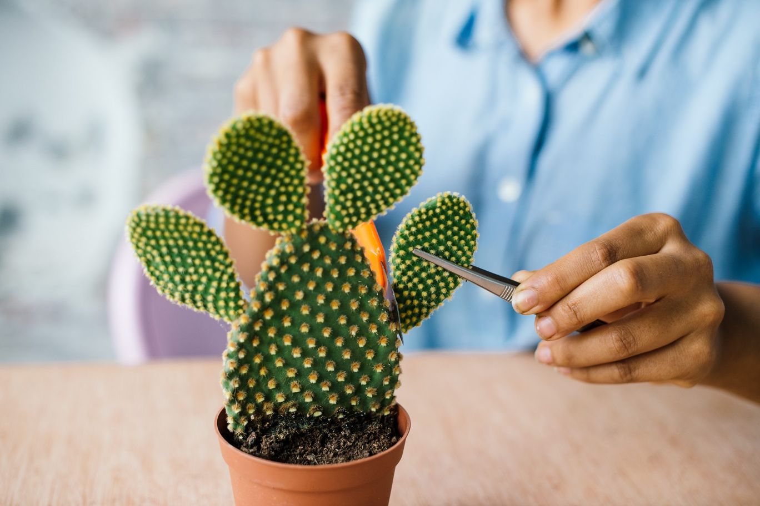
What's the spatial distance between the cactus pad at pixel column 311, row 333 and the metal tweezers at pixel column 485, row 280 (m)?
0.086
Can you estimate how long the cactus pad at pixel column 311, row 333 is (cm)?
9.9
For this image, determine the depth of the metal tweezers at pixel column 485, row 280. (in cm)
43.7
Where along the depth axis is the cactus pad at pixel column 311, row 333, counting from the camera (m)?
0.409
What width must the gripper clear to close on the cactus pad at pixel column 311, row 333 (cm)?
7.0
